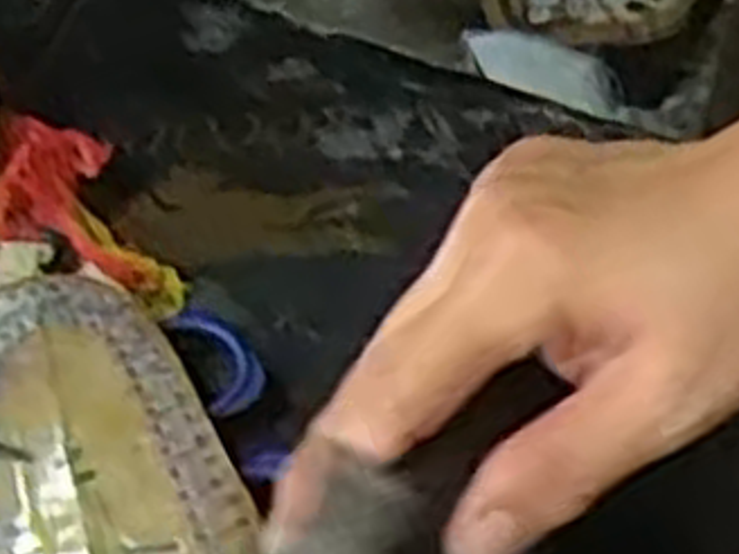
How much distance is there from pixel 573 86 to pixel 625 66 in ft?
0.160

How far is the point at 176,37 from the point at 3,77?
59 millimetres

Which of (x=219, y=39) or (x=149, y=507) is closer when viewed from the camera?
(x=149, y=507)

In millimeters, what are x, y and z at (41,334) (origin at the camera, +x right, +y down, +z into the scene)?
(-92, 16, 435)

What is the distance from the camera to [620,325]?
32.5 cm

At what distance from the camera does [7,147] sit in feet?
1.509

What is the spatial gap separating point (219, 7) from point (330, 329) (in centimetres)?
12.9

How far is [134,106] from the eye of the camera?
1.671ft

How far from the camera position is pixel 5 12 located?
531mm

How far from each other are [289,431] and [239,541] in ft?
0.134

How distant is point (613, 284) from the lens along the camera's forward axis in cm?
32.3

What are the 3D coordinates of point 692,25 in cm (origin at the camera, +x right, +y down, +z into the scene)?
(22.9, -17.8, 111.6)

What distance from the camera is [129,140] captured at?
0.504 meters

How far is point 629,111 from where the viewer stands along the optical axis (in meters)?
1.085

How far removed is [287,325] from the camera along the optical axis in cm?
46.1

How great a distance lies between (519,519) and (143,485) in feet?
0.434

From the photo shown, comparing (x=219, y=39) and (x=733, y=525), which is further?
(x=219, y=39)

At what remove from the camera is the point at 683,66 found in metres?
1.120

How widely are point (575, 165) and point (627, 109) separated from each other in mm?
750

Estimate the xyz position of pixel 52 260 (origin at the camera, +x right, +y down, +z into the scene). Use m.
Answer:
(-0.094, -0.005, 0.461)

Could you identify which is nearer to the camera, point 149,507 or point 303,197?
point 149,507
